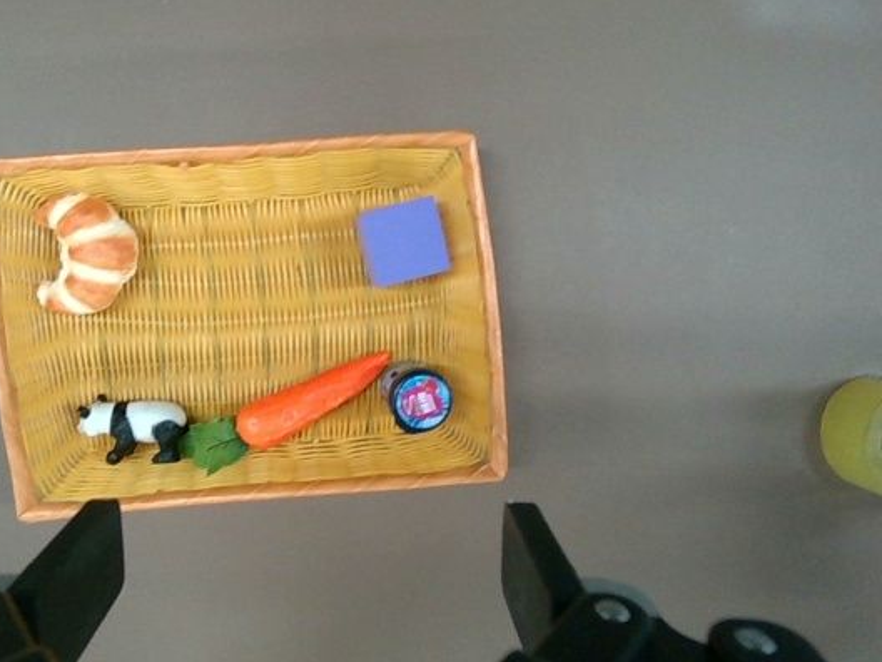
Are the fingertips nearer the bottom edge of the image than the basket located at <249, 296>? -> Yes.
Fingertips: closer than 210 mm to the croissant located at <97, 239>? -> No.
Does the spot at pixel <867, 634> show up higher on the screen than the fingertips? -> No.
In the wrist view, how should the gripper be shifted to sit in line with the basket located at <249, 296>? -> To point right at the basket located at <249, 296>, I need to shift 81 mm left and 26 mm up.
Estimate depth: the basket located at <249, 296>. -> The basket located at <249, 296> is at a depth of 568 mm.
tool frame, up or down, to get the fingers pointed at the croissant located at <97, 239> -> For pointing at the croissant located at <97, 239>, the required vertical shift in the gripper frame is up.
